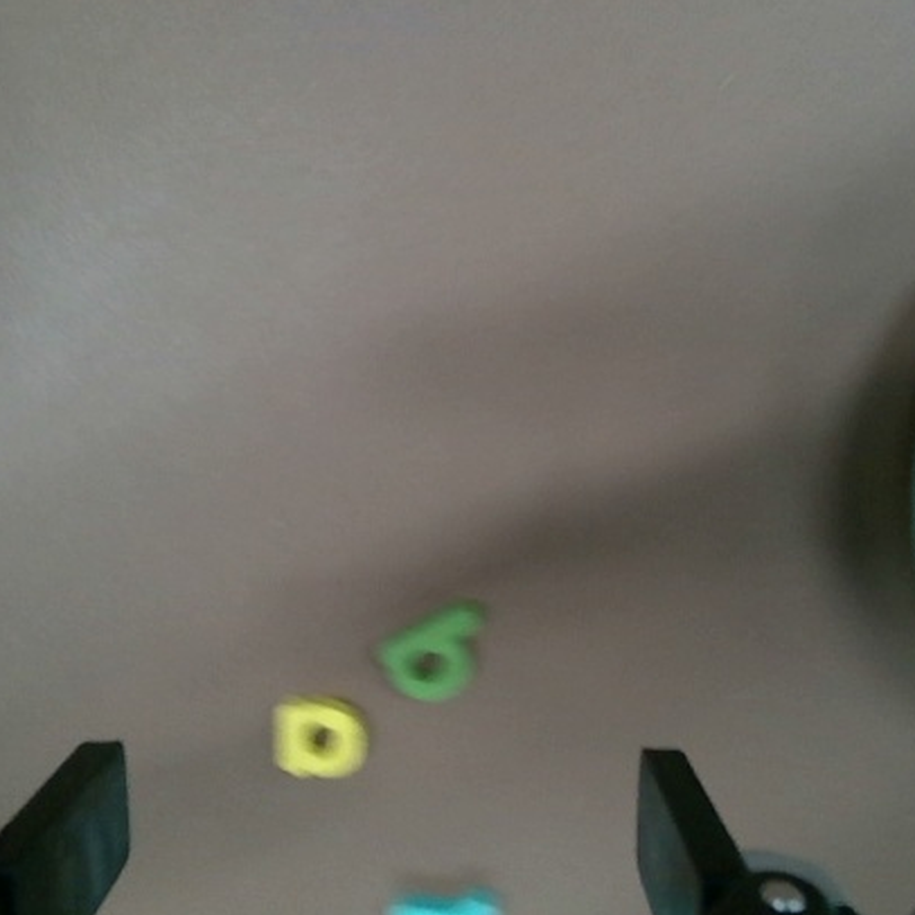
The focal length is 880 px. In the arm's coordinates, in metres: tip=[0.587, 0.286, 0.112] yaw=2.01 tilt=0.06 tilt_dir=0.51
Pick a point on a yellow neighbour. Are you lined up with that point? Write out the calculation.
Yellow neighbour: at (318, 738)
Going straight down, the gripper lands at: (408, 575)
Offset right in the image ≈ -0.032 m
Offset up in the image ≈ -0.056 m
Image right, in the arm's axes = (cos(yaw), sin(yaw)) = (cos(2.01), sin(2.01)) = (-0.425, 0.905)
Image up, in the arm's axes = (-sin(yaw), cos(yaw)) = (-0.905, -0.425)
Move = offset right × image right + offset up × image up = -0.032 × (-0.425, 0.905) + (-0.056) × (-0.905, -0.425) = (0.064, -0.005) m
New position = tip + move = (0.587, 0.286) + (0.064, -0.005) = (0.651, 0.281) m
Distance to move = √(0.064² + (-0.005)²) = 0.064 m
Lined up (within 0.02 m)? 0.064 ≥ 0.02, so no
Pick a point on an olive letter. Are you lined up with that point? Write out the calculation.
Olive letter: at (436, 652)
Going straight down, the gripper lands at: (408, 575)
Offset right in the image ≈ 0.008 m
Offset up in the image ≈ -0.025 m
Image right, in the arm's axes = (cos(yaw), sin(yaw)) = (cos(2.01), sin(2.01)) = (-0.425, 0.905)
Image up, in the arm's axes = (-sin(yaw), cos(yaw)) = (-0.905, -0.425)
Move = offset right × image right + offset up × image up = 0.008 × (-0.425, 0.905) + (-0.025) × (-0.905, -0.425) = (0.019, 0.018) m
New position = tip + move = (0.587, 0.286) + (0.019, 0.018) = (0.606, 0.304) m
Distance to move = √(0.019² + 0.018²) = 0.026 m
Lined up (within 0.02 m)? 0.026 ≥ 0.02, so no
